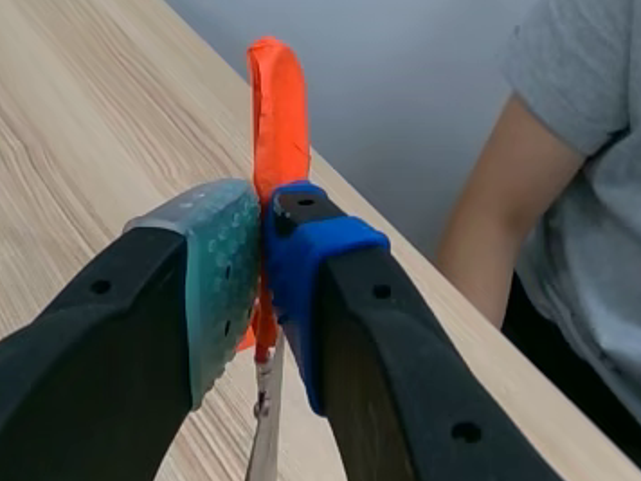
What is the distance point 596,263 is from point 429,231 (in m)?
0.438

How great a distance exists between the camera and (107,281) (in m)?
0.090

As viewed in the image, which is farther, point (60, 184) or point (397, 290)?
point (60, 184)

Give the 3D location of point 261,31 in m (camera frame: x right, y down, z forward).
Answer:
(-0.077, -0.276, 0.918)

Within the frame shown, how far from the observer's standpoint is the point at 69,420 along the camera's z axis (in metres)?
0.077

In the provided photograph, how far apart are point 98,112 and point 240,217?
0.471 meters

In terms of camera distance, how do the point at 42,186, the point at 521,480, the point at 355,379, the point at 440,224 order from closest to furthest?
the point at 521,480 → the point at 355,379 → the point at 42,186 → the point at 440,224

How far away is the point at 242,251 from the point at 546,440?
36.6 cm

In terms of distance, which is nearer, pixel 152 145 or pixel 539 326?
pixel 152 145

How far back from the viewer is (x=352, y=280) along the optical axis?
94 mm

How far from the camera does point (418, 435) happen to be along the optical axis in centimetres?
6.7

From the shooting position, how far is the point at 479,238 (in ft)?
2.245

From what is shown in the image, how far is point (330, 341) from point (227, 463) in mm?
288

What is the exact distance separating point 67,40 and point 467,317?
1.365 ft

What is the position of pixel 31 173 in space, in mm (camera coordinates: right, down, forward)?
(-197, -46, 480)

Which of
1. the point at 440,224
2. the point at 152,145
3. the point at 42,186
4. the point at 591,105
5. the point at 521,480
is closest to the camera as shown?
the point at 521,480

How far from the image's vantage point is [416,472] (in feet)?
0.208

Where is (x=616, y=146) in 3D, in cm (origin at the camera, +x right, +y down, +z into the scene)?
(27.3, -8.6, 64.0)

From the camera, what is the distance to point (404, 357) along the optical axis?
78 mm

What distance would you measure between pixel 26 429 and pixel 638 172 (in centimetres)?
65.8

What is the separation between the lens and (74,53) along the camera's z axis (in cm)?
60.3

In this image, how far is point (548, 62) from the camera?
62.3 cm
